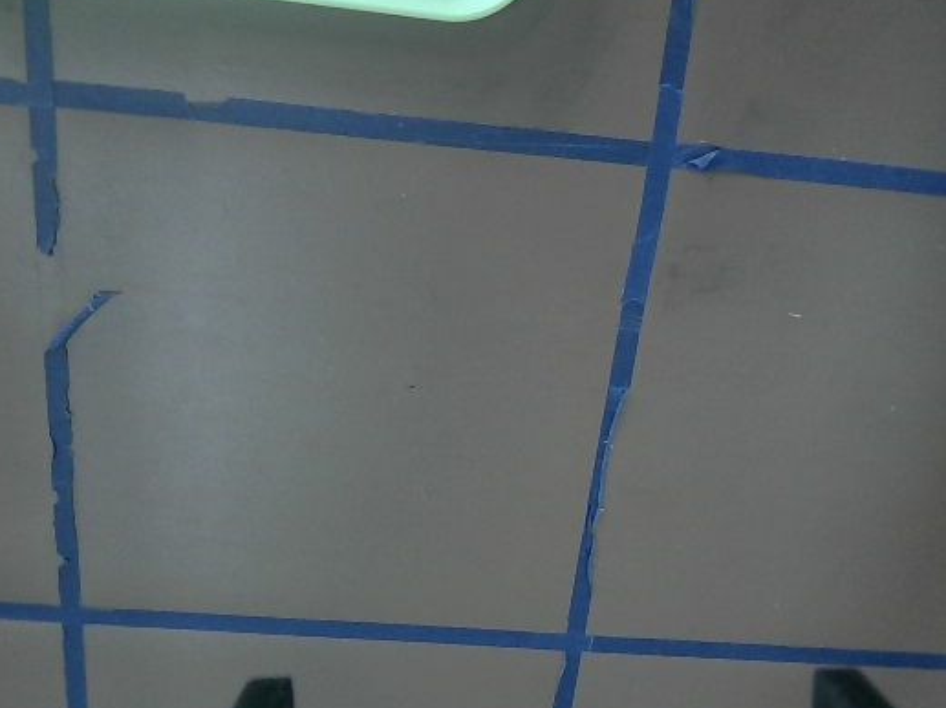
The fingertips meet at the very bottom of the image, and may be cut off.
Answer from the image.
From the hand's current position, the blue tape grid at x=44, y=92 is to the left.
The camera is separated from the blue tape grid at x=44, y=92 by 325 millimetres.
